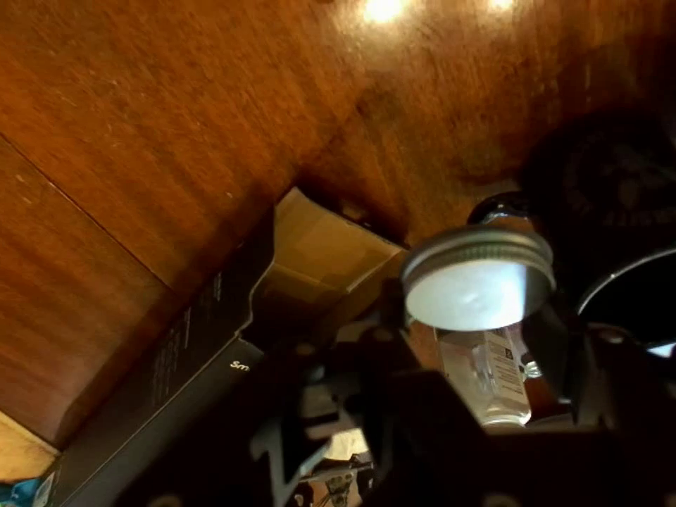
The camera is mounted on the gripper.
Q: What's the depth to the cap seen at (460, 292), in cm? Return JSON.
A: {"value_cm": 14}
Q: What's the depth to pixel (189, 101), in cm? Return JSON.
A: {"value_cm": 25}
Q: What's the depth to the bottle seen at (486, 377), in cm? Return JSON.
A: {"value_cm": 33}
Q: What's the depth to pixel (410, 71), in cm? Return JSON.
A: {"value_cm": 24}
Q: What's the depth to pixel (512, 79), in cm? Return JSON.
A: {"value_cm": 25}
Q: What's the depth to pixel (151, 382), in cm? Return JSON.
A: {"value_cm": 38}
